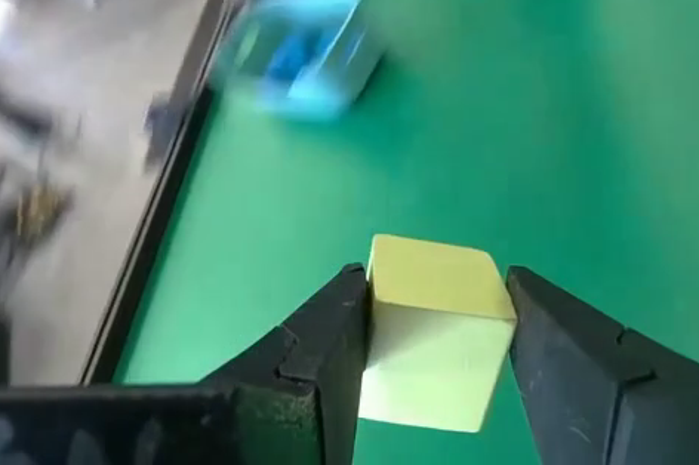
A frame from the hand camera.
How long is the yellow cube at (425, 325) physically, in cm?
roughly 4.0 centimeters
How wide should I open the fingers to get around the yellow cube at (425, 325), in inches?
roughly 1.1 inches
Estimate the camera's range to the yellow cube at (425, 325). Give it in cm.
roughly 8.9 centimeters
